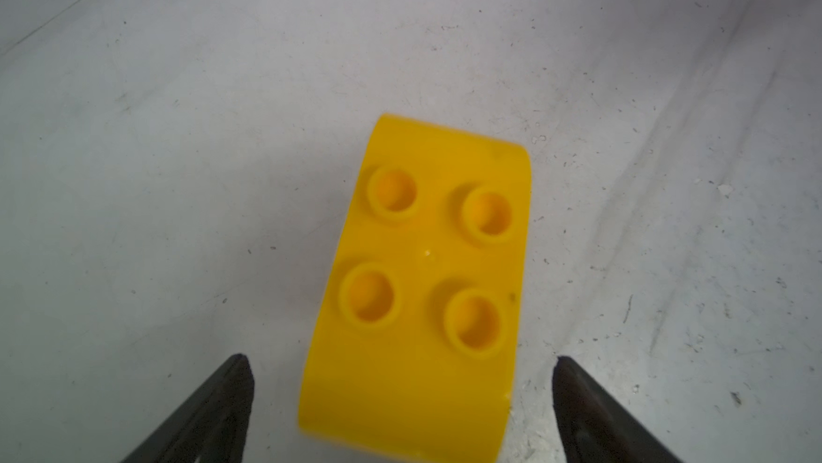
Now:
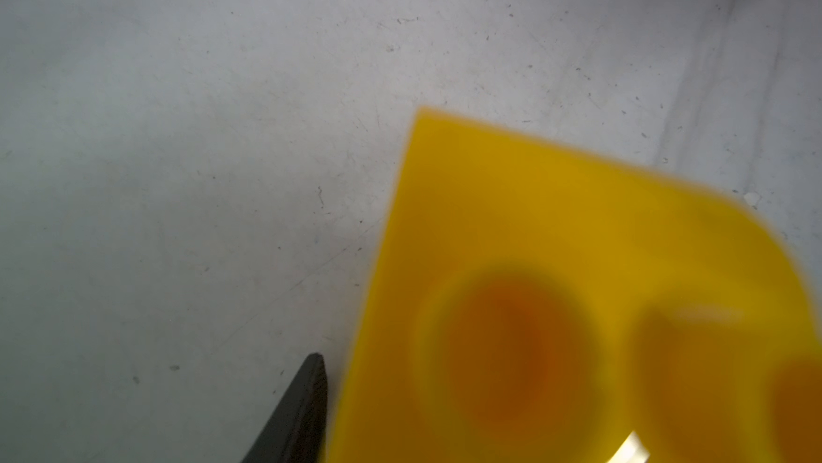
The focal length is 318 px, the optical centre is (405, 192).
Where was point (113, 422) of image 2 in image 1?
[234, 274]
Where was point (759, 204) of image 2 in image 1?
[731, 194]
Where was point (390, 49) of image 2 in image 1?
[434, 48]
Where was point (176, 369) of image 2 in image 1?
[273, 248]
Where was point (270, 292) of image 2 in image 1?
[335, 209]
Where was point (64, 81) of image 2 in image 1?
[210, 57]
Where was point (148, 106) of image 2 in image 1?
[262, 78]
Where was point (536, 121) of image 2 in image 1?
[544, 111]
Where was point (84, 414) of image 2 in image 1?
[218, 266]
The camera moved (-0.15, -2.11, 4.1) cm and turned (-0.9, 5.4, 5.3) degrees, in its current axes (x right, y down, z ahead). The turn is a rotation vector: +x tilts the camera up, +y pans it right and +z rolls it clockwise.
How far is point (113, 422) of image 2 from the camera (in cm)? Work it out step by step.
Match in image 1: (234, 274)
Lens distortion: small, but non-square pixels can throw off triangulation
Depth by eye ≈ 8.6 cm
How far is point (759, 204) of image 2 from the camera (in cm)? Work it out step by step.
Match in image 1: (731, 194)
Lens distortion: small
With the camera's turn undone = (731, 194) rotated by (0.9, -5.4, -5.3) degrees = (674, 163)
Parallax in x = 674 - 759 = -85 px
Pixels from centre = 674 - 405 = 269 px
Depth = (focal length · move right - pixels from centre · move ahead) / parallax = (318 · (-0.15) - 269 · 4.1) / (-85) = (-47.7 - 1102.9) / (-85) = -1150.6 / (-85) = 13.5 cm
